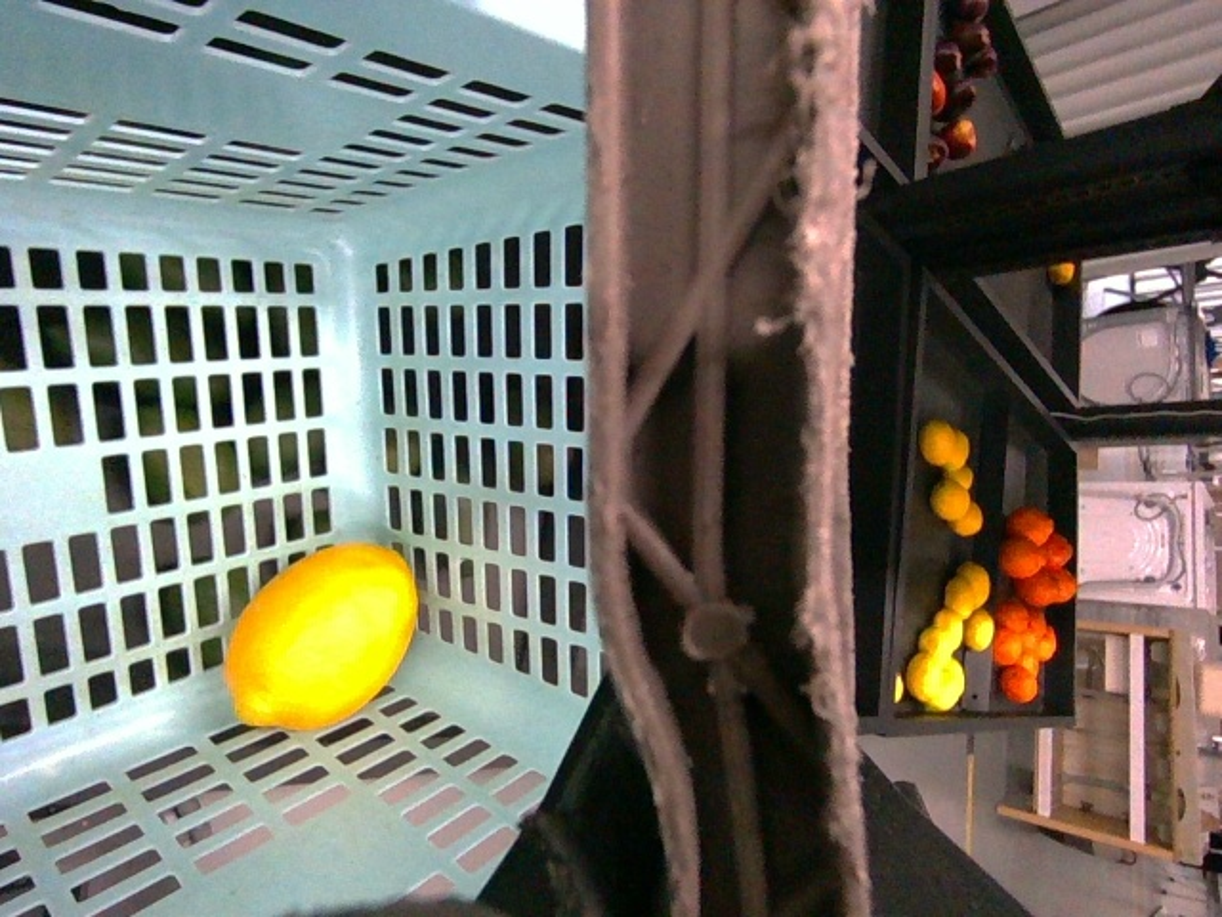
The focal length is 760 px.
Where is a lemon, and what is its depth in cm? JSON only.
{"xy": [321, 637], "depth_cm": 30.0}
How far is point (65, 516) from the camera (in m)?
0.268
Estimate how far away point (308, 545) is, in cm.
33.6
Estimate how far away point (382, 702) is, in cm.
32.9
